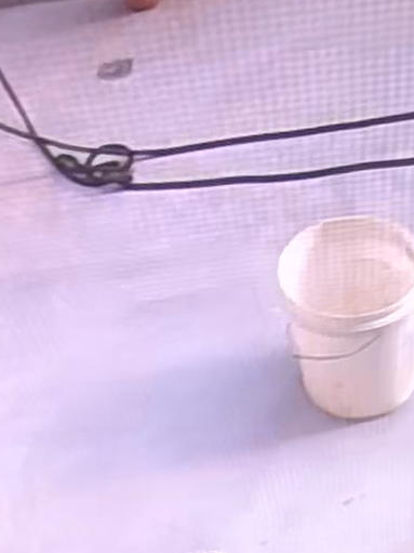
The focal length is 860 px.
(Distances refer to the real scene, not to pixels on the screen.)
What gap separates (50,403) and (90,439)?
179mm

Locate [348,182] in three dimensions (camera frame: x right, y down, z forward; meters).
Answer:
(0.406, -0.267, 2.500)

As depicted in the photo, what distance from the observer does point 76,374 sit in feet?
7.356

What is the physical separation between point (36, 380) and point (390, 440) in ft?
3.095

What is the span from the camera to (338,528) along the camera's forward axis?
1.731m

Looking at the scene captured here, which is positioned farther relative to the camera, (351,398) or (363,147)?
(363,147)

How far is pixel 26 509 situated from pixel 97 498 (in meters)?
0.166

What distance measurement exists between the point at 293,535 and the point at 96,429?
0.603 m

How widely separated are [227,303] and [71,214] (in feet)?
2.484

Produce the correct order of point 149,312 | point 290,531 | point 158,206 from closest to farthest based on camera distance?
point 290,531 → point 149,312 → point 158,206

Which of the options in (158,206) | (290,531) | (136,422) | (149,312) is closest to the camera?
(290,531)

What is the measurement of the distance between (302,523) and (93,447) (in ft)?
1.881

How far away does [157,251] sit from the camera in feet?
7.715

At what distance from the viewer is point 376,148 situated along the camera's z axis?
2748 mm

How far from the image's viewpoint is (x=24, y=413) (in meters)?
2.174

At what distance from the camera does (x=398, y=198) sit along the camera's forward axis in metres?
2.495

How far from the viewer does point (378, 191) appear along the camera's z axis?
8.200ft

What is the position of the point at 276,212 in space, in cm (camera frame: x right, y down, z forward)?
(20.0, -18.1, 252.0)

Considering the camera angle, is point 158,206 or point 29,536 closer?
point 29,536

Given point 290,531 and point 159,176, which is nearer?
point 290,531

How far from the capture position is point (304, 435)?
6.246 ft

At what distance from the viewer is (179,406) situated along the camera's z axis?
2.069 m

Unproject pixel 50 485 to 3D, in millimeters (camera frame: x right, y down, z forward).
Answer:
(-367, 487, 2004)
